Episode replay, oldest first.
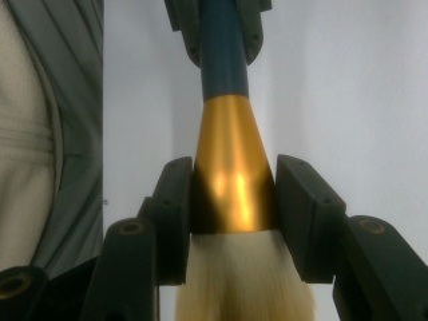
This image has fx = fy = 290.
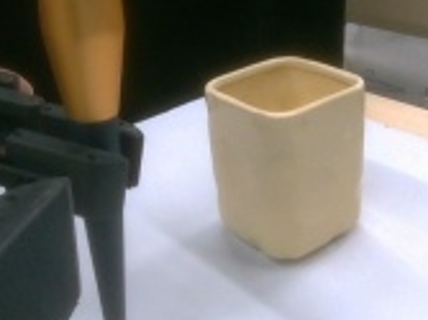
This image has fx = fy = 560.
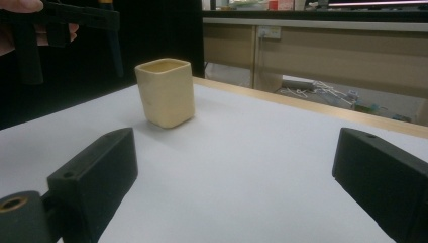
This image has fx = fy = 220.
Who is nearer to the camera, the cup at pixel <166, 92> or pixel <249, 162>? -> pixel <249, 162>
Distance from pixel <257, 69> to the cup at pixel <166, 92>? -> 155.6 cm
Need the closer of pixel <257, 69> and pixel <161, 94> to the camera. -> pixel <161, 94>
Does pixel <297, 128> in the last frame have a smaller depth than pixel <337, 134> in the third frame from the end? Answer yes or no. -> no
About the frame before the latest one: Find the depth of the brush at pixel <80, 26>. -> 16.5 cm
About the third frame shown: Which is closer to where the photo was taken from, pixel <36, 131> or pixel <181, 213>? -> pixel <181, 213>
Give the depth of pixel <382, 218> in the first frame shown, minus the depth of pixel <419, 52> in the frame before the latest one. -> -203.8 cm
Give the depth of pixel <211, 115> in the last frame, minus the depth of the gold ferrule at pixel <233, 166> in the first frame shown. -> 36.9 cm
